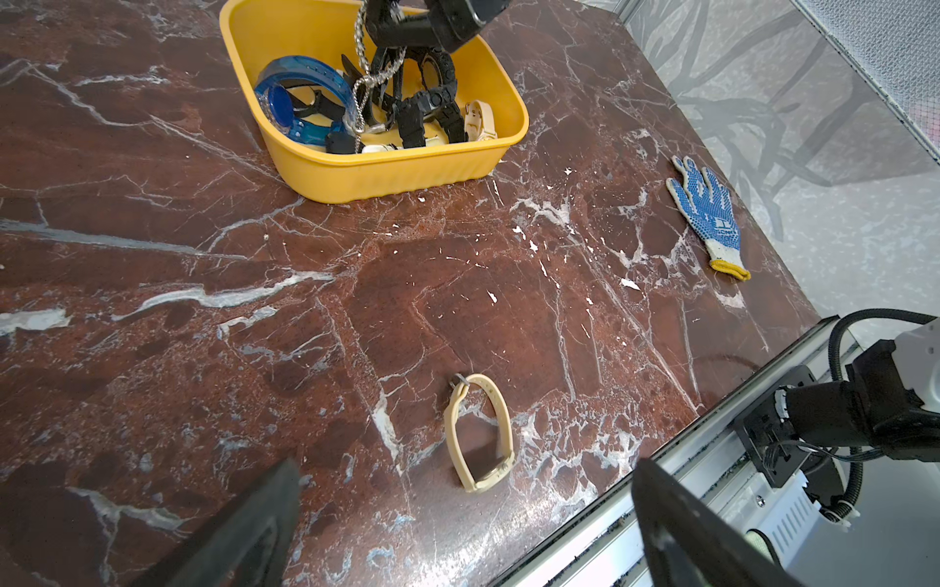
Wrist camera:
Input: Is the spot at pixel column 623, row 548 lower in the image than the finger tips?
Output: Yes.
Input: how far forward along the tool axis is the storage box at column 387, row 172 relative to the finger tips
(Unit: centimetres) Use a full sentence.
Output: In the pointing direction, the distance still to close between the jaws and the storage box at column 387, row 172 is 21 centimetres.
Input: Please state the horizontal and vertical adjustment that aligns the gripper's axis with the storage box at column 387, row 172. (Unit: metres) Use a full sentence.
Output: The in-plane displacement from the gripper axis to the storage box at column 387, row 172 amounts to 0.06 metres left and 0.05 metres up.
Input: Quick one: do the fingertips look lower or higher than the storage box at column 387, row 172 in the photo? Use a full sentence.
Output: The fingertips are lower in the photo.
